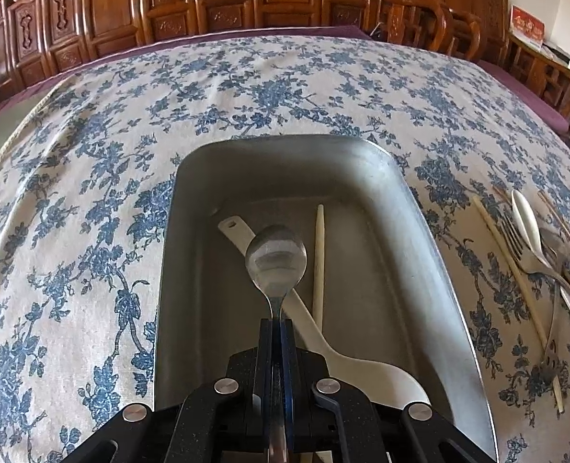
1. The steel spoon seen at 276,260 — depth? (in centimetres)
14.4 cm
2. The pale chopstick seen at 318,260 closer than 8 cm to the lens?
no
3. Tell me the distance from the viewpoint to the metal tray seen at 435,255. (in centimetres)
12.2 cm
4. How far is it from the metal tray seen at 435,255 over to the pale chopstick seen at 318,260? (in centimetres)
7.4 cm
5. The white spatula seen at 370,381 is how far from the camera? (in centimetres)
12.5 cm
